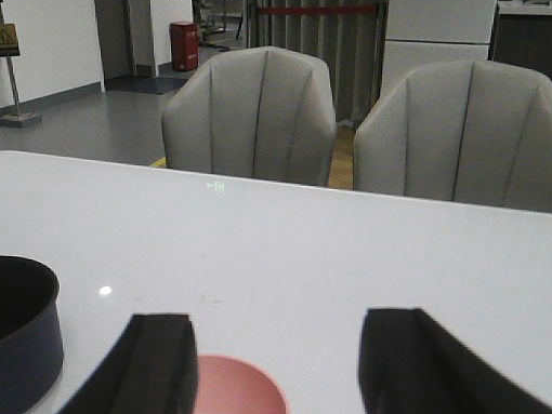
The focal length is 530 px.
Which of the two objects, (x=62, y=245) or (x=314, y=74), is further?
(x=314, y=74)

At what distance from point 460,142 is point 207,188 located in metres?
0.669

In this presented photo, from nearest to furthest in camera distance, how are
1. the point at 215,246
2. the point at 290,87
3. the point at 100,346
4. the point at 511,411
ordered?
the point at 511,411
the point at 100,346
the point at 215,246
the point at 290,87

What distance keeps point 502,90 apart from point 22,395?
114.9cm

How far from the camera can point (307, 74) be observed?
1382 millimetres

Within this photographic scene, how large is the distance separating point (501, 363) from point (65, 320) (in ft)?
1.457

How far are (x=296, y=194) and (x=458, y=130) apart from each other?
0.565m

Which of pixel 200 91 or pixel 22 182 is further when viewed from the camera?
pixel 200 91

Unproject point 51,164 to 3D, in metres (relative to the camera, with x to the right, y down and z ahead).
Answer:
(-0.442, -0.083, 1.046)

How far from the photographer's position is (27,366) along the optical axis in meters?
0.429

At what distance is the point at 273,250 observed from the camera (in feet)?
2.385

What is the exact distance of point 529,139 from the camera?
117.4cm

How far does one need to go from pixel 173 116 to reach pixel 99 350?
3.199 feet

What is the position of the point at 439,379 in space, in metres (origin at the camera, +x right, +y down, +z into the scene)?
(0.027, 0.028, 0.088)

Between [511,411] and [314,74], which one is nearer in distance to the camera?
[511,411]

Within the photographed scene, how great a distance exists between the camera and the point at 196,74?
4.770 ft

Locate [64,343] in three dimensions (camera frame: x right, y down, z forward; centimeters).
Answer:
(-21.2, 13.6, 53.3)

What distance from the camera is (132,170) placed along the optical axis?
1.016 metres

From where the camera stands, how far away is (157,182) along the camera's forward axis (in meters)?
0.962

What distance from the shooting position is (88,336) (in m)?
0.542

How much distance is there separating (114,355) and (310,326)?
494mm

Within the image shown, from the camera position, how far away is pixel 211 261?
69.7cm

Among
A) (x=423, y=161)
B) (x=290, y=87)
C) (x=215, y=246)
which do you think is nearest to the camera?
(x=215, y=246)
